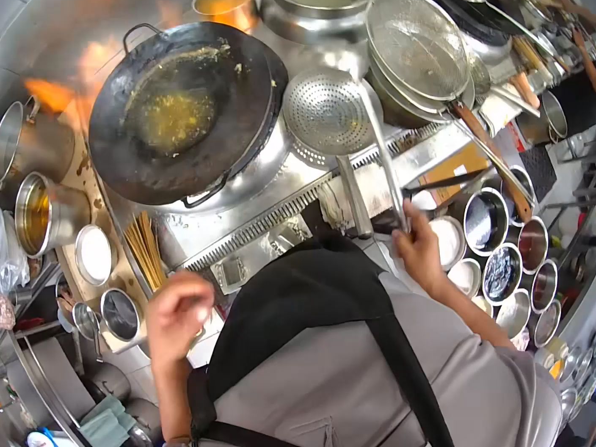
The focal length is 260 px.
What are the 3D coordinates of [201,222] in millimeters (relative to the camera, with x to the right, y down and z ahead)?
(-258, -3, 662)

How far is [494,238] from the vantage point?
55.1 centimetres

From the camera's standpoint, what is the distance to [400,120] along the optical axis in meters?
0.593

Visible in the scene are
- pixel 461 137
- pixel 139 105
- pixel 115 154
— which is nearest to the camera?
pixel 115 154

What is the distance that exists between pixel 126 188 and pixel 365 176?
525 mm

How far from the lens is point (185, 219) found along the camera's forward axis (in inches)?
26.03

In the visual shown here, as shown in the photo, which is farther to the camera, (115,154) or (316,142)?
(316,142)

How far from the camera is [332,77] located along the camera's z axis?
585mm

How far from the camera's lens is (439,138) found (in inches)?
24.02

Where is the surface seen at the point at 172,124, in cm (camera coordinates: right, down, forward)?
(-29.7, -24.2, 53.8)

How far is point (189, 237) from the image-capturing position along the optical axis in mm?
661

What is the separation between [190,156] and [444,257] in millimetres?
632

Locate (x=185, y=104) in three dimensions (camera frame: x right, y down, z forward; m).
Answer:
(-0.267, -0.291, 0.538)

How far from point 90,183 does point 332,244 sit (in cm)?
73.6

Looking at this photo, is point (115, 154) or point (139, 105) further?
point (139, 105)

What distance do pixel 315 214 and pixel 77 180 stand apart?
78.1 cm

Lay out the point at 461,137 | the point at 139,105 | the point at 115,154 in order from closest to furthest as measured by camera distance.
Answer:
the point at 115,154 < the point at 139,105 < the point at 461,137

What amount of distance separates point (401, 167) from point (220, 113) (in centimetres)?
45.2

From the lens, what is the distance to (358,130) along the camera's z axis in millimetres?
620

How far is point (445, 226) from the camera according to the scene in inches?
21.52

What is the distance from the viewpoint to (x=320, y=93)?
1.987 ft

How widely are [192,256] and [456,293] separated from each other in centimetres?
62.9
